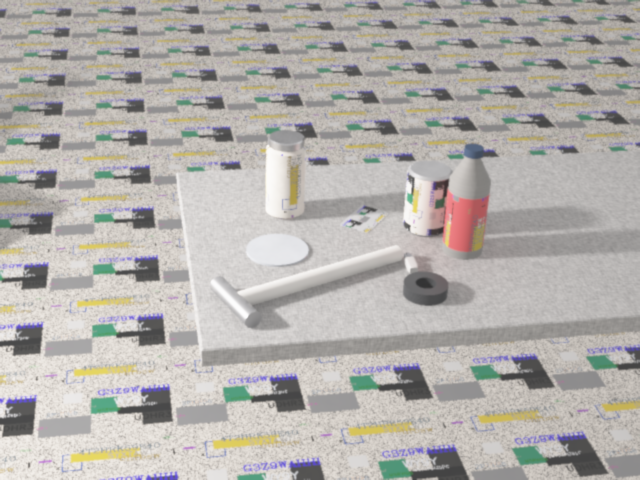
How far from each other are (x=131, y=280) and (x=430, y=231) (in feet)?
5.099

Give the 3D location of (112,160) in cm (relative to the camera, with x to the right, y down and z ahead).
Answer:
(-76.5, -29.3, 377.6)

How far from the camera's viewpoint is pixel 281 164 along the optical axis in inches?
66.46

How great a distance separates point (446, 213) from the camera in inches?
64.50

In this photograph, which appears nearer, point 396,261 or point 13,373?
point 396,261

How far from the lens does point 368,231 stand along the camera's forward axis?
171.7 cm

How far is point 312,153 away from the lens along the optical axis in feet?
12.759

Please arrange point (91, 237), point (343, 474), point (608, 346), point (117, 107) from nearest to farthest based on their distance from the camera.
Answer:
1. point (343, 474)
2. point (608, 346)
3. point (91, 237)
4. point (117, 107)

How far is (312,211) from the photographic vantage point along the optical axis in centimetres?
177.4

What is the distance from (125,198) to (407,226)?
1980 mm

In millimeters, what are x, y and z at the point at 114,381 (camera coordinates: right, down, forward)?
(-527, 363, 2628)

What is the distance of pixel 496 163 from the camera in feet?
6.469

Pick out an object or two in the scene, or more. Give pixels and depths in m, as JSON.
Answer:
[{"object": "bottle", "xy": [467, 206], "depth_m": 1.600}, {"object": "coaster", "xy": [277, 250], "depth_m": 1.645}]

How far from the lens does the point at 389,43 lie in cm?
505.1

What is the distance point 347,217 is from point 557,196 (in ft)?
1.306

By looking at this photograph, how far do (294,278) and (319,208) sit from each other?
0.918 feet

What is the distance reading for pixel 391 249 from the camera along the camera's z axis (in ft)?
5.304

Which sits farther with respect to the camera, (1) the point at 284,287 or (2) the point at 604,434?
(2) the point at 604,434
